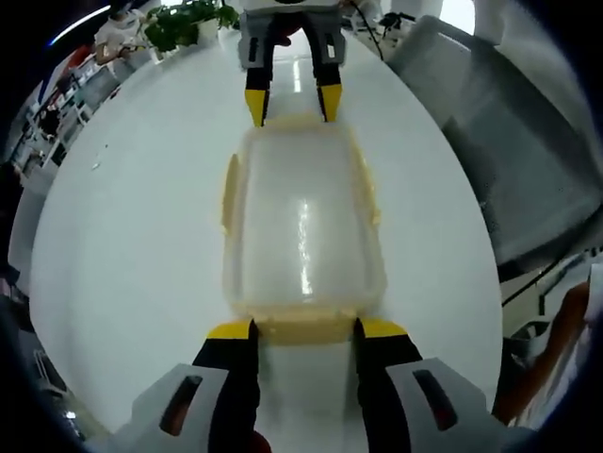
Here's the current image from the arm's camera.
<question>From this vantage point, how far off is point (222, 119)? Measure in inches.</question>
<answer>8.3</answer>
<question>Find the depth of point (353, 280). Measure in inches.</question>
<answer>5.4</answer>
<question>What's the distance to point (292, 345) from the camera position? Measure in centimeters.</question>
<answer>11.9</answer>
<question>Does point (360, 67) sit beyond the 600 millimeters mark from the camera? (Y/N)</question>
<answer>N.</answer>
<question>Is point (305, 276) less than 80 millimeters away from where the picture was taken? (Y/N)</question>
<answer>N.</answer>
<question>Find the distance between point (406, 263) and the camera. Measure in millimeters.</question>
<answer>141</answer>
